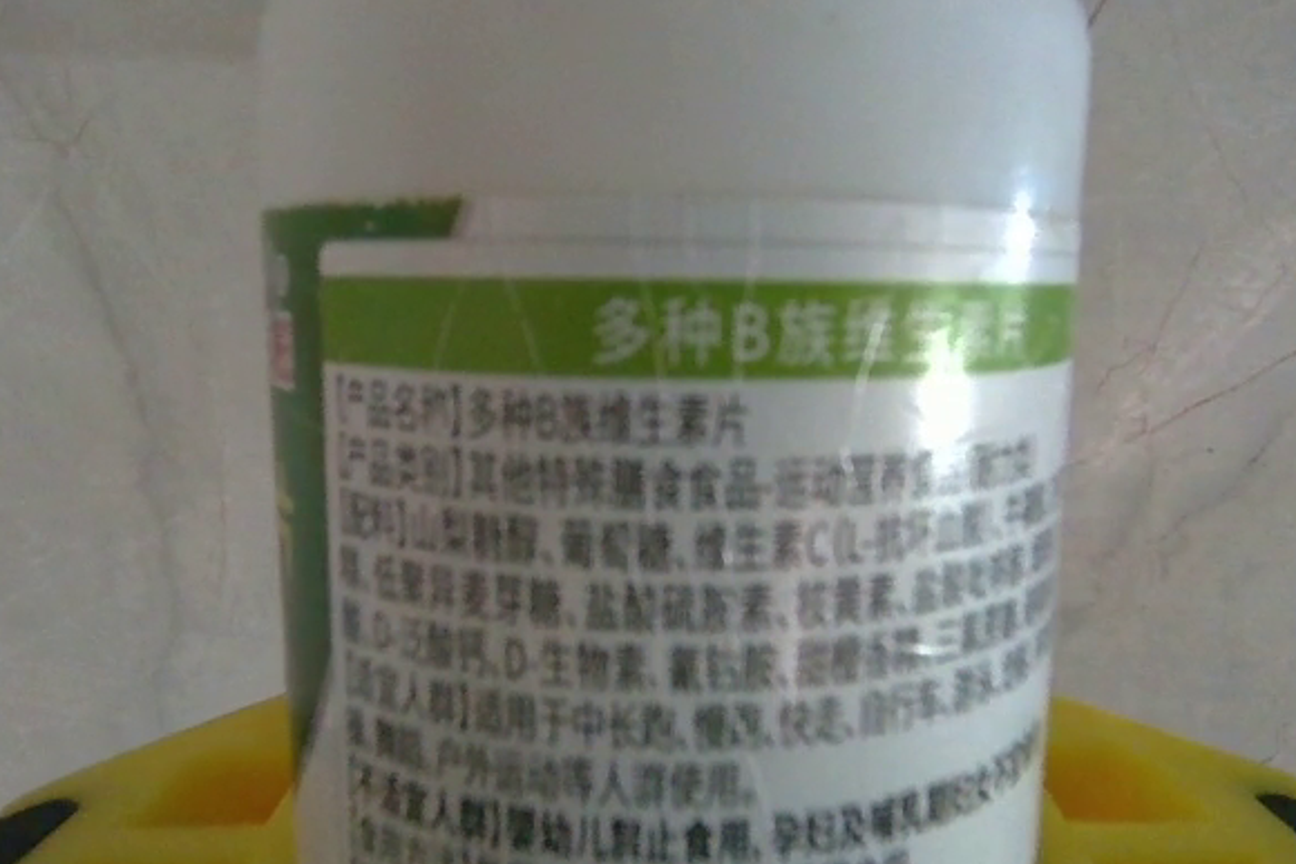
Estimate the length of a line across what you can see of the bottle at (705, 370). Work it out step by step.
Real size ≈ 5.1 cm
Edge pixels: (271, 370), (1069, 370)
Size in the image = 1069 − 271 = 798 px
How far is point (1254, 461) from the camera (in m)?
0.13
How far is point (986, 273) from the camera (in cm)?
5.0
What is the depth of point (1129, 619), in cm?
15.1
